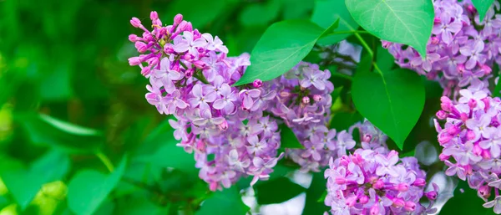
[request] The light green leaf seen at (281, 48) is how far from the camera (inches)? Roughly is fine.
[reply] 21 inches
